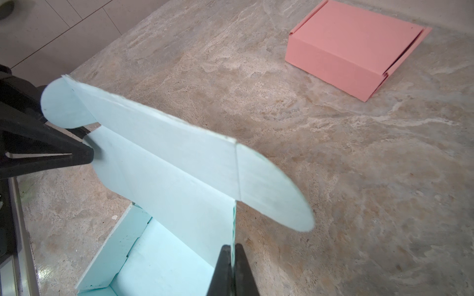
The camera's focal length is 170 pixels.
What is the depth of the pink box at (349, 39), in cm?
25.0
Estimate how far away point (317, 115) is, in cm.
25.4
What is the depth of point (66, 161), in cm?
15.1
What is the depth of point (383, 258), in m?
0.177
